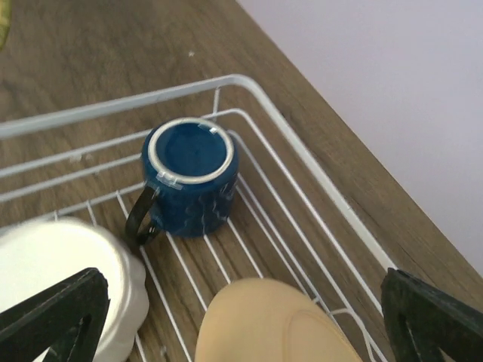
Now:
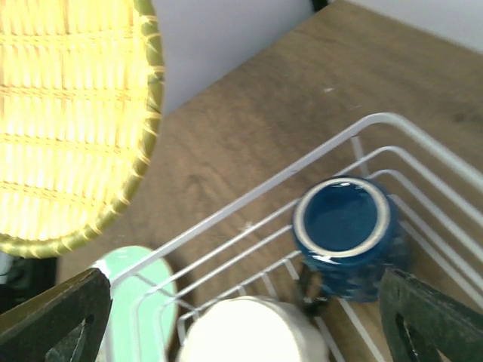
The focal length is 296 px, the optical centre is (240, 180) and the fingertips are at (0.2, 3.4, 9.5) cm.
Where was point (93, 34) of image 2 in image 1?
out of view
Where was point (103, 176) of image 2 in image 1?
out of view
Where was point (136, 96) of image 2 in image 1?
out of view
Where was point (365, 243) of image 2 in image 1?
[210, 174]
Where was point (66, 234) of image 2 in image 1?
out of view
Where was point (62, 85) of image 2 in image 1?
out of view
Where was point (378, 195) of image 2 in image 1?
[229, 140]
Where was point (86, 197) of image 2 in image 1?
out of view
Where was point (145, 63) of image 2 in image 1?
out of view
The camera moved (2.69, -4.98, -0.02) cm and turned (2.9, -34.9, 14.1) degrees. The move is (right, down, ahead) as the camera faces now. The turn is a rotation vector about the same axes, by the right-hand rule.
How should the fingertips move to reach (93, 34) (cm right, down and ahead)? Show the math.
Match in image 1: out of view, so can't triangulate
Depth by eye: about 13.6 cm
Right of the camera: about -6.9 cm
Down from the camera: about -6.8 cm
Offset = (right, down, depth) - fingertips = (-6.9, -6.8, 13.6) - (0.2, 3.4, 9.5) = (-7.1, -10.2, 4.1) cm
Between the fingers? no
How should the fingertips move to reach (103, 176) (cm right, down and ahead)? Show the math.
Match in image 1: out of view, so can't triangulate
Depth by eye: about 14.0 cm
Right of the camera = (x - centre x) * depth / focal length = (103 - 240) * 14.0 / 296 = -6.5 cm
Down from the camera = (y - centre y) * depth / focal length = (176 - 180) * 14.0 / 296 = -0.2 cm
Offset = (right, down, depth) - fingertips = (-6.5, -0.2, 14.0) - (0.2, 3.4, 9.5) = (-6.7, -3.6, 4.5) cm
Between the fingers? no
